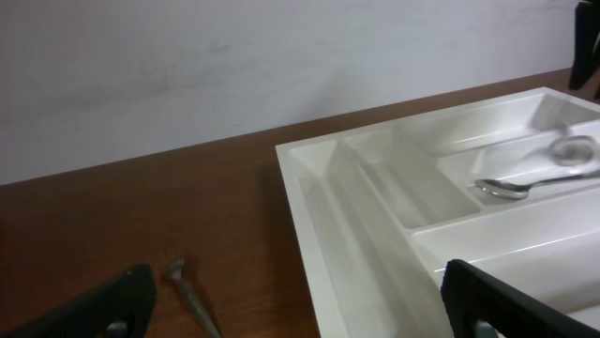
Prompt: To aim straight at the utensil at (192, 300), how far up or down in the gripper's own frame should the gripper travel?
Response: down: 16.8 cm

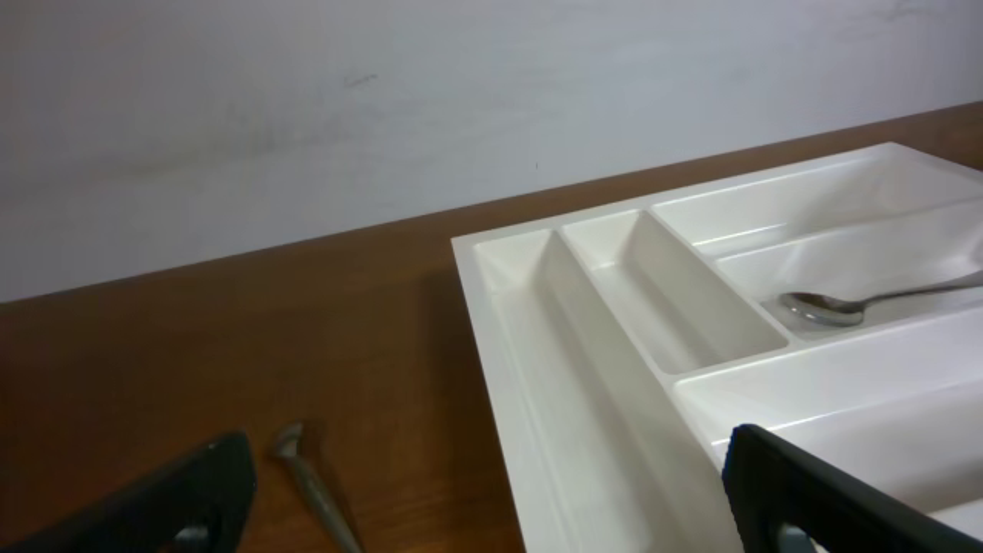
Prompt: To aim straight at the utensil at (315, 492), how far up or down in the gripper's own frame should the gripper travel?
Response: down: 16.8 cm

